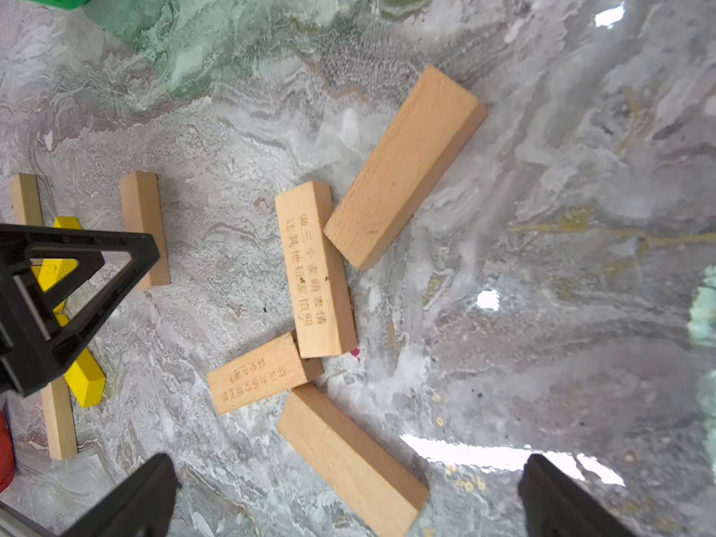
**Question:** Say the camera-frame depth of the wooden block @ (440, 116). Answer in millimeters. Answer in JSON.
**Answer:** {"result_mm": 129}

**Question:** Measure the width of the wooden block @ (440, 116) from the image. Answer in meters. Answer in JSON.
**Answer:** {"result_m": 0.027}

